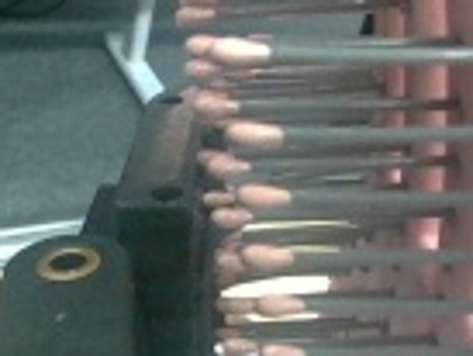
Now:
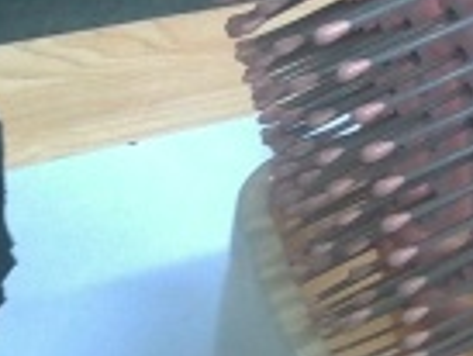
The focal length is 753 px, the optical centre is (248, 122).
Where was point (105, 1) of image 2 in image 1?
out of view
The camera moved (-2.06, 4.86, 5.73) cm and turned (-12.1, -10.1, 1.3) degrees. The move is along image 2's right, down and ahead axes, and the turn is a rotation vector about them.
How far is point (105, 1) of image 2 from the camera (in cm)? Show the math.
Same point in image 1: out of view, so can't triangulate
Estimated depth ≈ 137.4 cm
